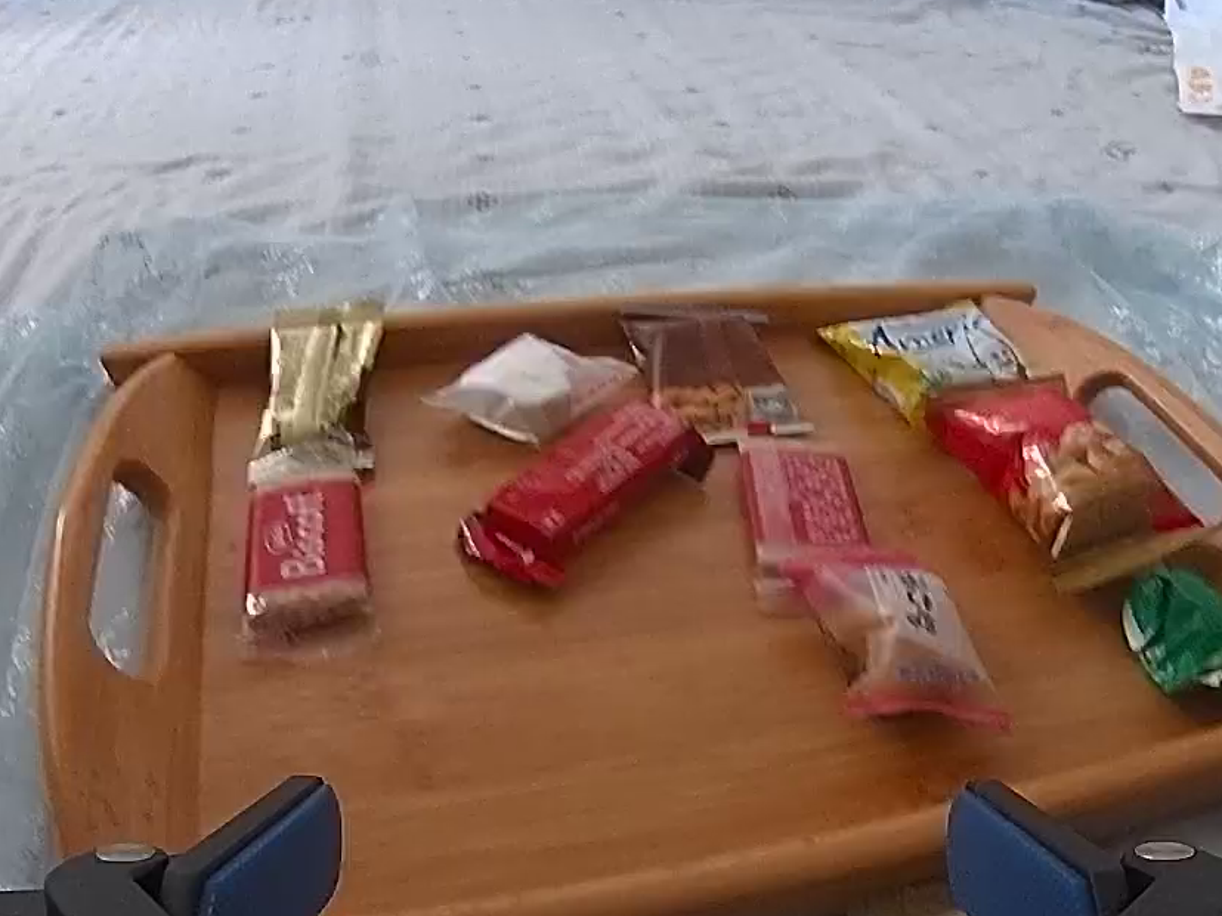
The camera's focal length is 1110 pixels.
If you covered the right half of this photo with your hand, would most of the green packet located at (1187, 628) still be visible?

No

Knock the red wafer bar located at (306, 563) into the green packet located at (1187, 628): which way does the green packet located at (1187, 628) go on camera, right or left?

Right

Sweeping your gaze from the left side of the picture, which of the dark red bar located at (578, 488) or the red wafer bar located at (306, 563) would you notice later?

The dark red bar

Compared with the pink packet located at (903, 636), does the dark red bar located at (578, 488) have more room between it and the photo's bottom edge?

Yes

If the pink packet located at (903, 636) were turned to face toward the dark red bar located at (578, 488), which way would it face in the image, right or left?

Left

